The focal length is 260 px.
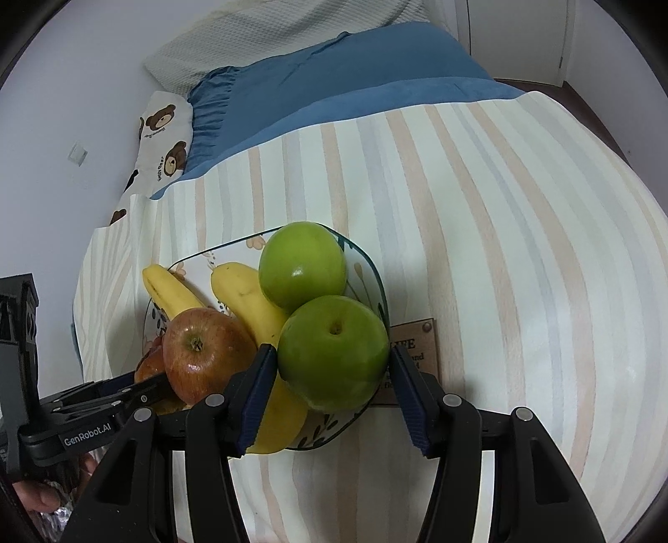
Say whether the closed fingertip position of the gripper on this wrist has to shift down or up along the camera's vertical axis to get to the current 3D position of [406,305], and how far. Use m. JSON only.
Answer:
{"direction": "up", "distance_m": 0.024}

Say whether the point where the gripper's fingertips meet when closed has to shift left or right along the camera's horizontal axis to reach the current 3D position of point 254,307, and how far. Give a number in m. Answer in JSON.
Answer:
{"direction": "left", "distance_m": 0.054}

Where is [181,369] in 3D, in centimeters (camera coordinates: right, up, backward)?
(-8.3, -4.6, -11.5)

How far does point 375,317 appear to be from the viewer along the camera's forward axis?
0.112m

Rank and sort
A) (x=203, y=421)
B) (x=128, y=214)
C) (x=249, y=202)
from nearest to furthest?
(x=203, y=421), (x=249, y=202), (x=128, y=214)

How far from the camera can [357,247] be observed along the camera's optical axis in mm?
161

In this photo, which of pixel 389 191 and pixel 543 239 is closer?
pixel 543 239

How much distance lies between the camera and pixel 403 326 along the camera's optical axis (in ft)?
0.479

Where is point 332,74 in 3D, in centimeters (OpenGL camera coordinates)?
(-1.5, 74.3, -69.3)

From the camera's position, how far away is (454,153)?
16.4cm

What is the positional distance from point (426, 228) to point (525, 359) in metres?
0.101

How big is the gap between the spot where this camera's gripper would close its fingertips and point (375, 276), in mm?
53

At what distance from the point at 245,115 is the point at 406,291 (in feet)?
3.257

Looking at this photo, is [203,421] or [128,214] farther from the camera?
[128,214]

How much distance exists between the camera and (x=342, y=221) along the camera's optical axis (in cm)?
18.2

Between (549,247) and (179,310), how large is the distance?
0.275 m

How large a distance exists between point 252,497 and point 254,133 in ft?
3.060

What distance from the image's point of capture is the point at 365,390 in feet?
0.328

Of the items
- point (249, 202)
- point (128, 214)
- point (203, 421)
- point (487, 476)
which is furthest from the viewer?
point (128, 214)

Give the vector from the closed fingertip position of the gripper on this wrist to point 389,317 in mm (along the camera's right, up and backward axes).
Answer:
(30, 17, -20)

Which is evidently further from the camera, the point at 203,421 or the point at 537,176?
the point at 537,176

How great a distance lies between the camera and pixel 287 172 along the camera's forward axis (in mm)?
211

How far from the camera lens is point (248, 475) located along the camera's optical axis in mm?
169

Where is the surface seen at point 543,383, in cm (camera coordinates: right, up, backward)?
(11.5, -5.5, -10.1)

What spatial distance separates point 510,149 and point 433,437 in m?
0.203

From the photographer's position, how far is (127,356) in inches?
8.71

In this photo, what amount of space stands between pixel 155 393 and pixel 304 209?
0.185 meters
